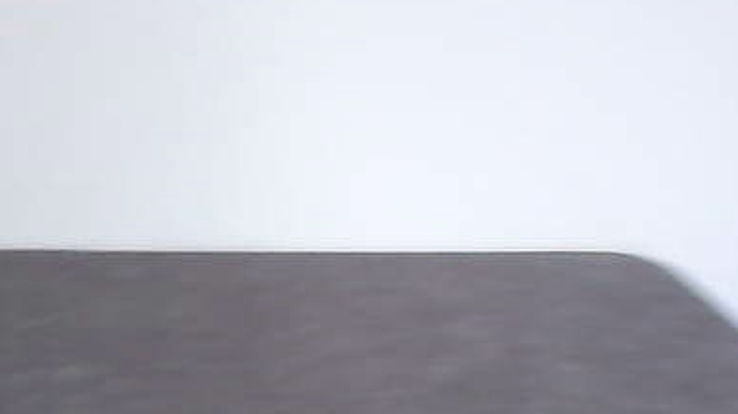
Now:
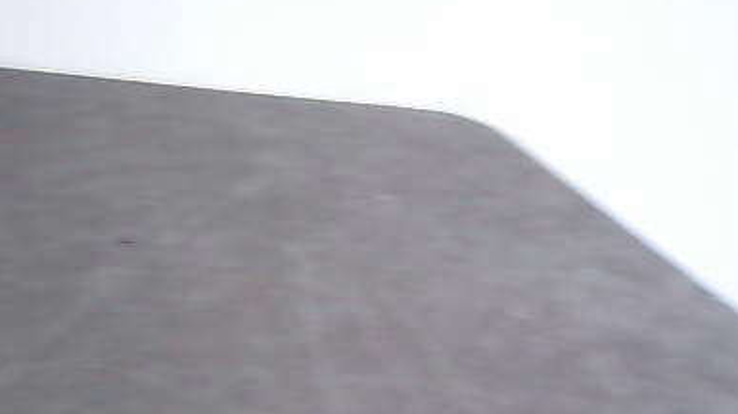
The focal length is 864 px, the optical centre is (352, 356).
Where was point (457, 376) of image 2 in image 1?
out of view
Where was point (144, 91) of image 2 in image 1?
[344, 261]
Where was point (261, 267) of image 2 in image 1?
out of view
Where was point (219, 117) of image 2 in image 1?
[411, 285]
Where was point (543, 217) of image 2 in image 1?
[724, 378]
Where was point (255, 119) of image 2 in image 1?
[443, 283]
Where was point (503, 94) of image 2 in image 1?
[676, 233]
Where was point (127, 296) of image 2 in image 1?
out of view
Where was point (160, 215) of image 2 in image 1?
[373, 408]
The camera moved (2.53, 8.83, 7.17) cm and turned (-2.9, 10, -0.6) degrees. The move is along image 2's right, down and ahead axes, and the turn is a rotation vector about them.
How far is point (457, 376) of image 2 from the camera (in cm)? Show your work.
In image 1: out of view, so can't triangulate
Depth ≈ 42.4 cm
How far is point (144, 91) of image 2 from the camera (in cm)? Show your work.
In image 1: (344, 261)
Lens distortion: small
Without the rotation = (344, 261) rotated by (2.9, -10, 0.6) degrees = (192, 213)
Shift in y = 213 - 91 = 122 px
Pixels from centre = 213 - 356 = -143 px
Depth = (focal length × move down - pixels from centre × move ahead) / shift = (864 × 8.83 - (-143) × 7.17) / 122 = (7629.12 - (-1025.31)) / 122 = 8654.43 / 122 = 70.9 cm
